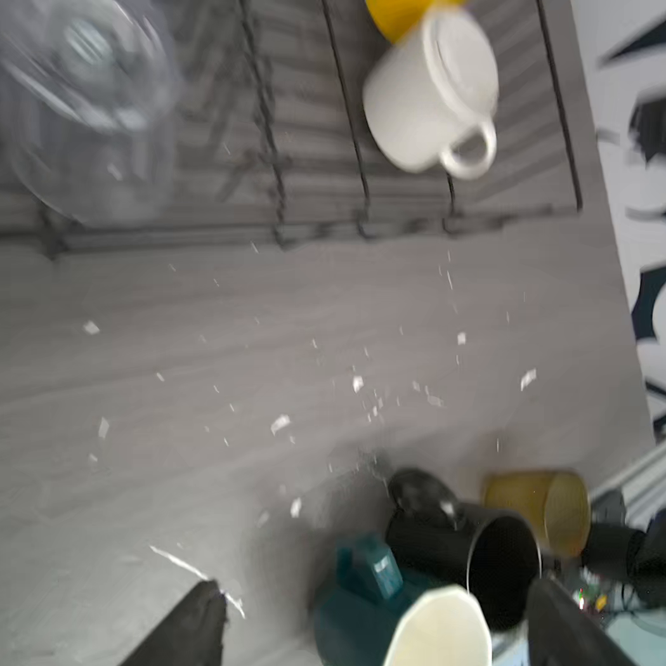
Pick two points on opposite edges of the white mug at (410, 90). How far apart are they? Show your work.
Physical span ≈ 11.2 cm
Opposite edges: (363, 89), (498, 94)
Span in the image = √((498 - 363)² + (94 - 89)²) = 135 px
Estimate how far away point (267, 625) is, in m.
0.296
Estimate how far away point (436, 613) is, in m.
0.265
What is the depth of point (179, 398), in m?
0.276
